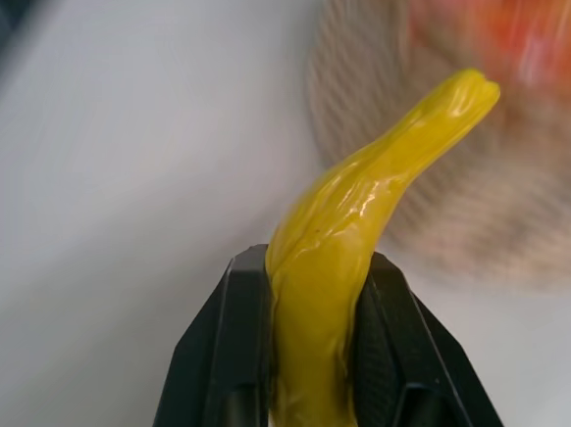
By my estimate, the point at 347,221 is 6.9 cm from the camera.
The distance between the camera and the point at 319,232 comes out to 6.9 cm.
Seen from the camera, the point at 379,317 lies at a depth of 6.2 cm.
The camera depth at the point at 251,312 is 6.1 cm.
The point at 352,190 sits 7.1 cm from the camera.
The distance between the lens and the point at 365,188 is 7.1 cm.
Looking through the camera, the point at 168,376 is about 5.9 cm away.
